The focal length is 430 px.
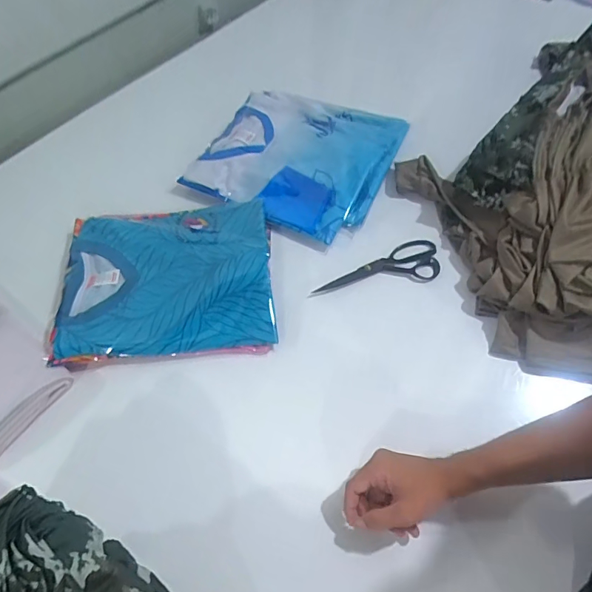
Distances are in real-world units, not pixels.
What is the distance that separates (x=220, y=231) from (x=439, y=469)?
1.609ft

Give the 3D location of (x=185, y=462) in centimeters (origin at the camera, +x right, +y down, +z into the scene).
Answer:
(-14.9, 22.5, 58.3)

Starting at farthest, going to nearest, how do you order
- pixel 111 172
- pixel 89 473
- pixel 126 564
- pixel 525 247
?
pixel 111 172 > pixel 525 247 > pixel 89 473 > pixel 126 564

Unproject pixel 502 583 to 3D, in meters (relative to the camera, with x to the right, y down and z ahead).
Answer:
(0.236, 0.329, 0.496)

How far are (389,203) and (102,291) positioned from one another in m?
0.507

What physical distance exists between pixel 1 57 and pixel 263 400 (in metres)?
1.274

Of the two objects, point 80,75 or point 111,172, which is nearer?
point 111,172

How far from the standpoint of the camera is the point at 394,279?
27.42 inches

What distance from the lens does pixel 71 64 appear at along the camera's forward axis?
1.007 metres

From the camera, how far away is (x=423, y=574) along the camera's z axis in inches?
19.52

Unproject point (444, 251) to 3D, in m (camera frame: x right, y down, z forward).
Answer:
(0.245, -0.073, 0.715)

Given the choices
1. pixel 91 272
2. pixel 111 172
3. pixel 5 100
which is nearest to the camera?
pixel 91 272

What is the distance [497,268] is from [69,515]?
61.5 centimetres

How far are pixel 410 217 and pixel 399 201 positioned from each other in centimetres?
4.1

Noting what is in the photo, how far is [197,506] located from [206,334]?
231mm

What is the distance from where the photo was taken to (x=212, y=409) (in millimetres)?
613

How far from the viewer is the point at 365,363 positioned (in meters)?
0.633

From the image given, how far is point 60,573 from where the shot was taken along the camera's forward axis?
37.5 cm

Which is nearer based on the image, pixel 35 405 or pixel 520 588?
pixel 520 588

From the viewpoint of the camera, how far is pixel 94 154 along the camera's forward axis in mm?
826

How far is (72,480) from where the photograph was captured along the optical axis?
1.837 ft

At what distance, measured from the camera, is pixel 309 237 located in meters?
0.742

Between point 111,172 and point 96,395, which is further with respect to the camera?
point 111,172
